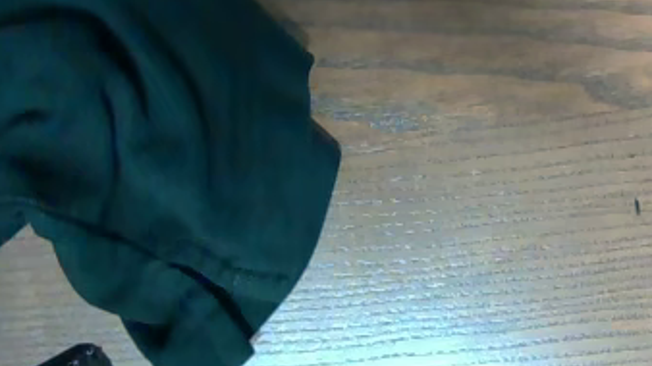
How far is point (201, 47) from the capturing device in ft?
0.70

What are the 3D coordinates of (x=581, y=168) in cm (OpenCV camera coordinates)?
(9.4, -0.5, 22.0)

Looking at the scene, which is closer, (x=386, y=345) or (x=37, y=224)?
(x=37, y=224)

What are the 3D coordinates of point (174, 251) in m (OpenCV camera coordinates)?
(-0.050, 0.023, 0.221)

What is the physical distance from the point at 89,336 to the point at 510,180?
0.518 feet

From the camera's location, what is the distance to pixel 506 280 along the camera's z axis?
22.2cm

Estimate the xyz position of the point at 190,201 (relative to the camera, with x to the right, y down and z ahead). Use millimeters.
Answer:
(-44, 6, 214)

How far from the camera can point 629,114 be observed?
0.718 feet

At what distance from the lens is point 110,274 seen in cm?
21.7

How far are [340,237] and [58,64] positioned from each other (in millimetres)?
106

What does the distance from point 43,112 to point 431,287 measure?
0.456 feet

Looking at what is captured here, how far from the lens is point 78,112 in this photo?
7.96 inches

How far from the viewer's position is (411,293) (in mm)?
225

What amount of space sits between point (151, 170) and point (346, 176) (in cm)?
6.5

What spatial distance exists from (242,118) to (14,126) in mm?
68

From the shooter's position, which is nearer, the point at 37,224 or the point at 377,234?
the point at 37,224

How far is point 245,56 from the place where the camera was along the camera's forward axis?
0.713 feet

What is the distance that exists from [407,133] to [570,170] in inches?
2.40

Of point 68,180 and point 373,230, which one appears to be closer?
point 68,180

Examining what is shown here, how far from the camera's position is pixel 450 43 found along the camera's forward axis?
0.22 meters

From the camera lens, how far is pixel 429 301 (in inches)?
8.83
